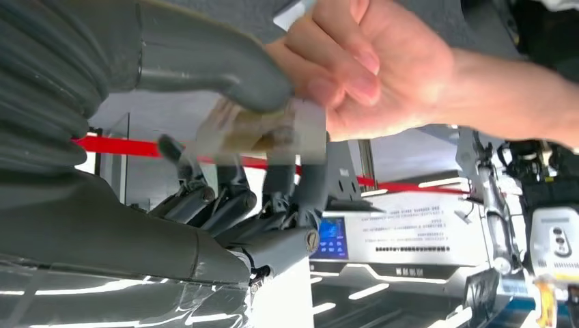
The depth at the spot at (x=336, y=197) is 1189 millimetres.
The depth at the spot at (x=336, y=199) is 1188 millimetres.
